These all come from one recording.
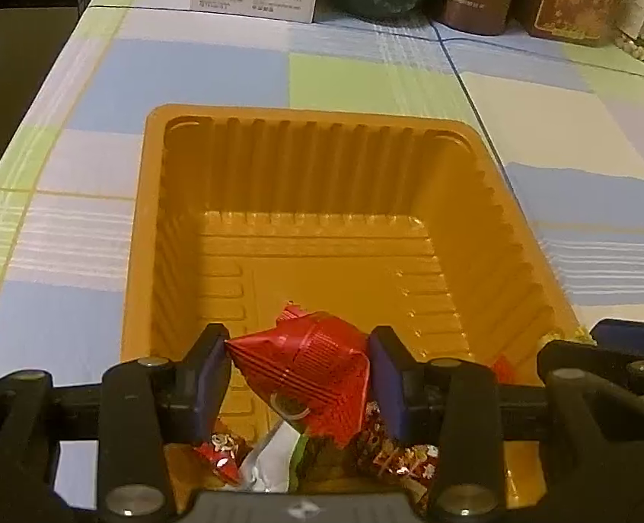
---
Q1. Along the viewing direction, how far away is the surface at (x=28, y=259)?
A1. 0.309 meters

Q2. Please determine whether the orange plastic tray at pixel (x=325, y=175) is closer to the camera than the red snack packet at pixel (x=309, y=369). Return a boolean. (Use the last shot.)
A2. False

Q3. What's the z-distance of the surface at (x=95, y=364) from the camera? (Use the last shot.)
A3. 0.276 meters

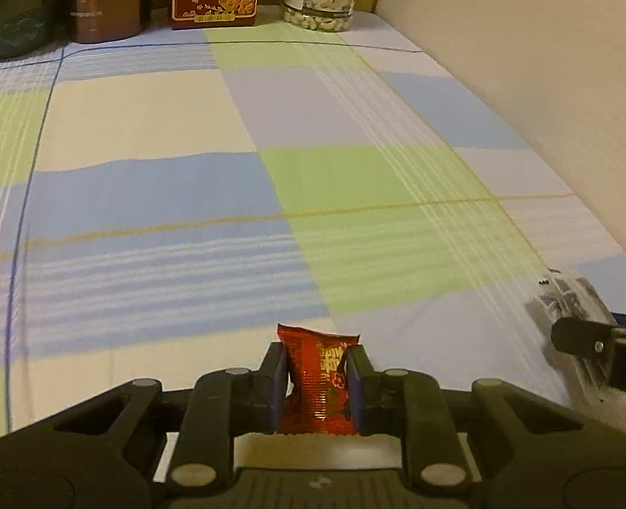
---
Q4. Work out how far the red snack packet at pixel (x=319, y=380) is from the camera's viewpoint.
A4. 0.143 meters

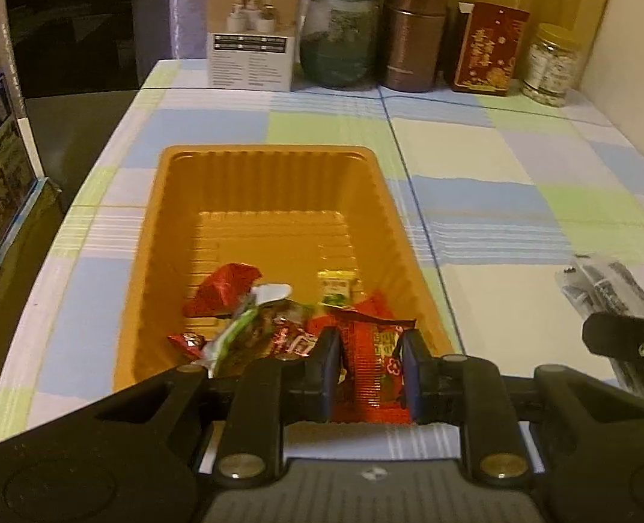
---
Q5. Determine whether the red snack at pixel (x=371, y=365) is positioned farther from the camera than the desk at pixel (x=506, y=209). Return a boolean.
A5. False

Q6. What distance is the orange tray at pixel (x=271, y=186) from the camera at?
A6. 0.444 meters

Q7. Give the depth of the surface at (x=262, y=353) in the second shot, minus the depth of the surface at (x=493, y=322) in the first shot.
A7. -0.107 meters

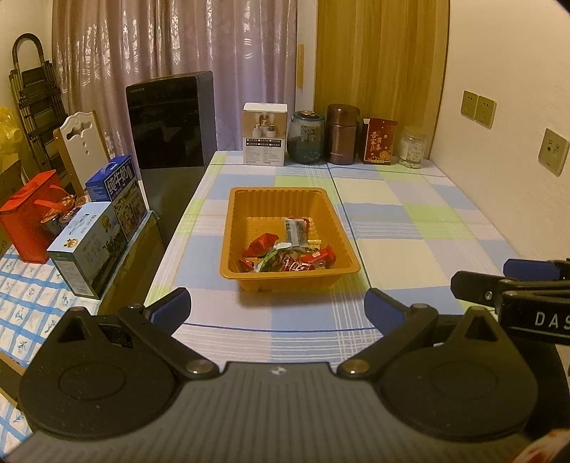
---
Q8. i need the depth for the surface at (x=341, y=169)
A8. 0.838 meters

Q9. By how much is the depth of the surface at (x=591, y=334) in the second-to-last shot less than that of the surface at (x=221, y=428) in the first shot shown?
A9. 0.086 meters

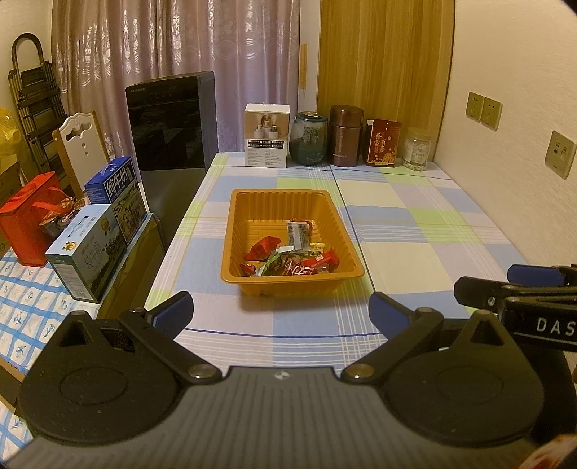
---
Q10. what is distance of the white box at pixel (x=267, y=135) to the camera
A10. 0.772 meters

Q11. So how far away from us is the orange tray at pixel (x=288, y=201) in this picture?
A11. 0.589 meters

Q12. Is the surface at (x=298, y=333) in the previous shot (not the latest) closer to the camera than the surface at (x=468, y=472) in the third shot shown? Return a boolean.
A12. False

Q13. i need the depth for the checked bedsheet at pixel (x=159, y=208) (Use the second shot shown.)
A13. 0.253 meters

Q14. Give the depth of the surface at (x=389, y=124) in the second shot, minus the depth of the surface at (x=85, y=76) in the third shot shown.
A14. -0.421 meters

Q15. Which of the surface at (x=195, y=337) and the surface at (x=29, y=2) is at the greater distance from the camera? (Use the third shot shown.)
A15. The surface at (x=29, y=2)

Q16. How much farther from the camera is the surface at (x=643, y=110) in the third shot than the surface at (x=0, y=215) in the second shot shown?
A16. 0.390 meters

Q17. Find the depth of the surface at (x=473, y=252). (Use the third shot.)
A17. 0.438 meters

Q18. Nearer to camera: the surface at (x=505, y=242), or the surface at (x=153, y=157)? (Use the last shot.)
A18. The surface at (x=505, y=242)

